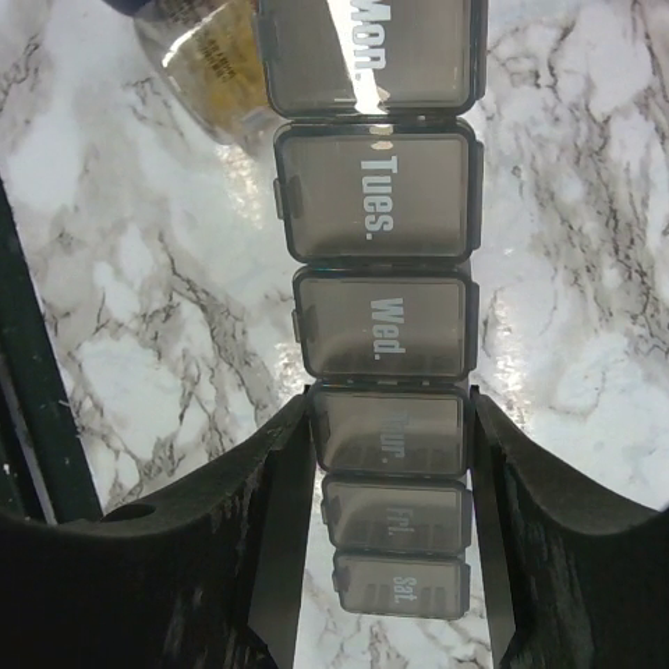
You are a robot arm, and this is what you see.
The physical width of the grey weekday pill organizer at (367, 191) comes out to 26 mm.
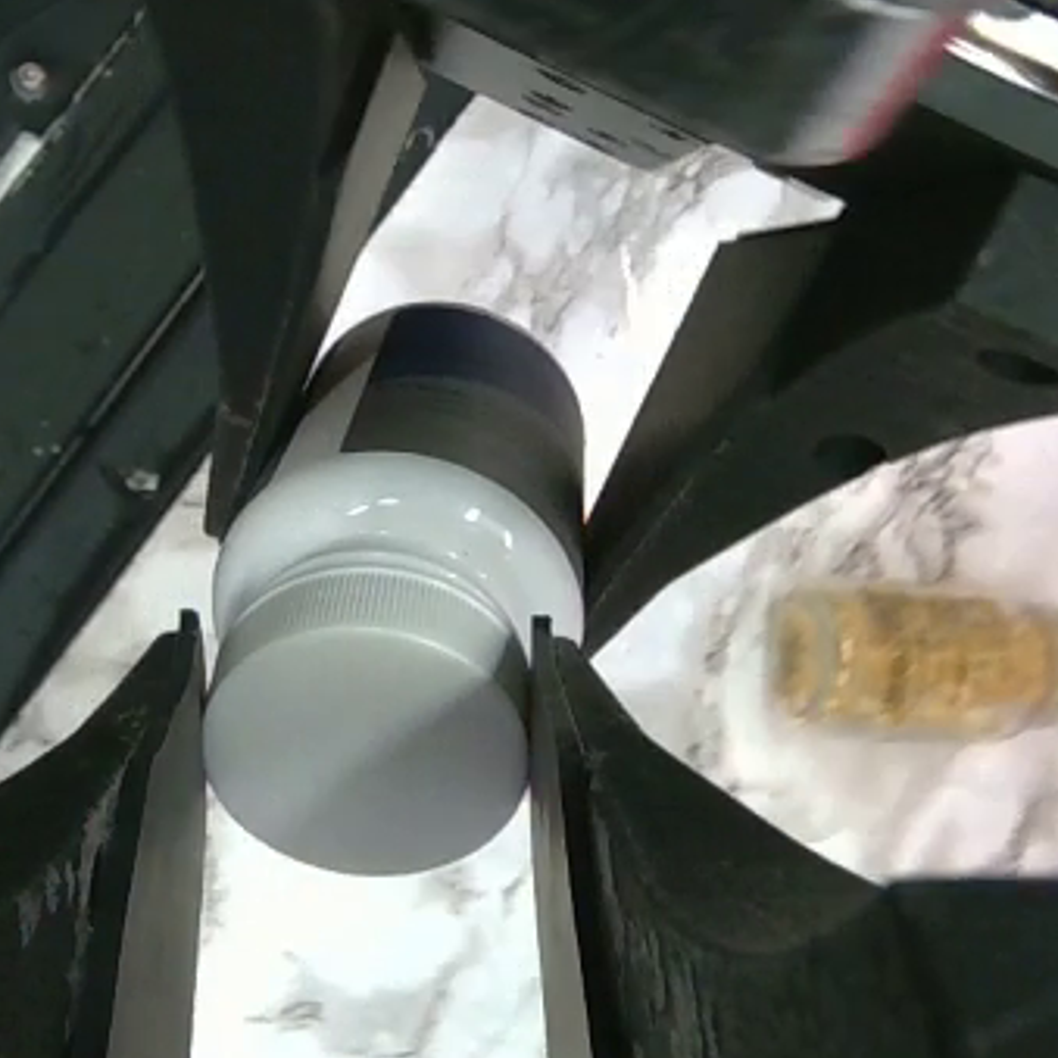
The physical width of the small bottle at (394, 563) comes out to 47 mm.
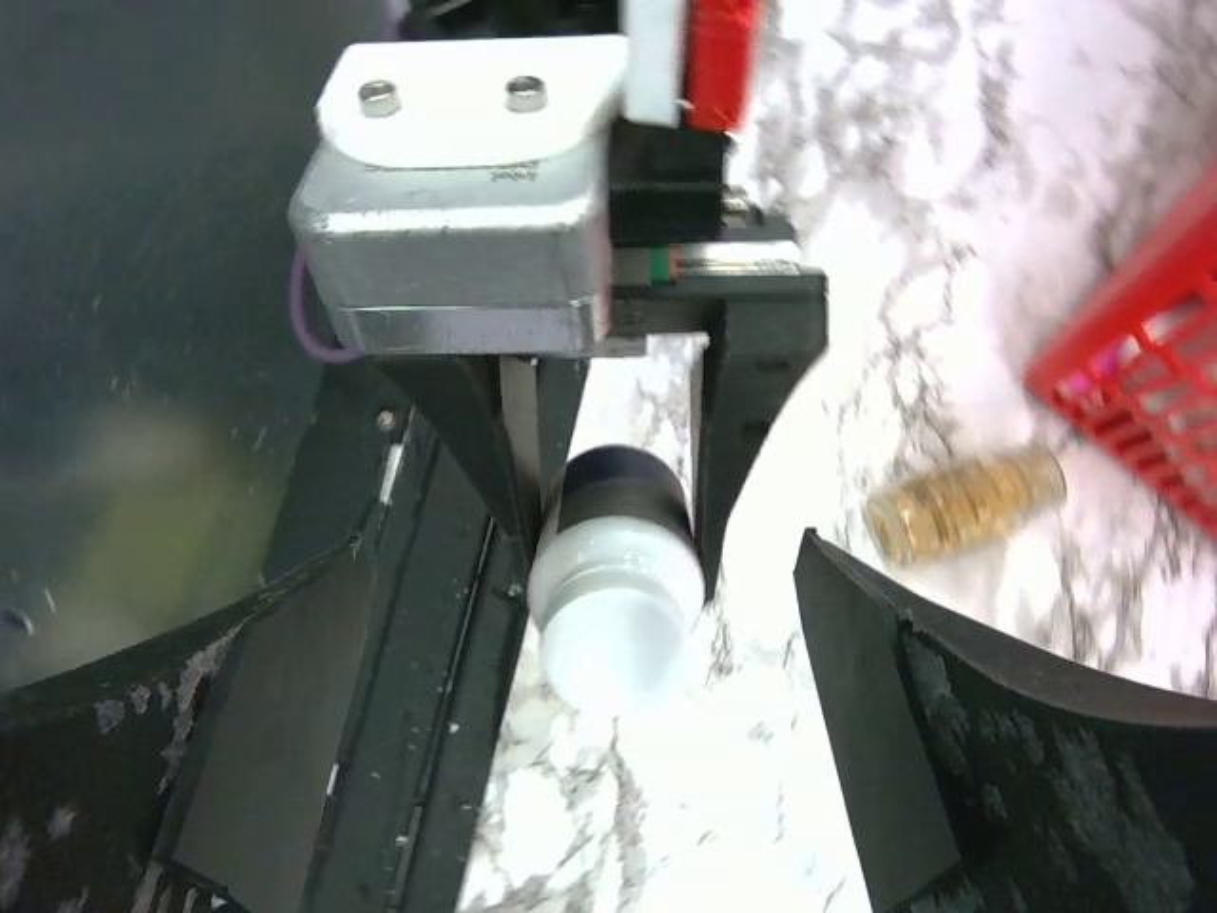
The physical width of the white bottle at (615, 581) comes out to 49 mm.
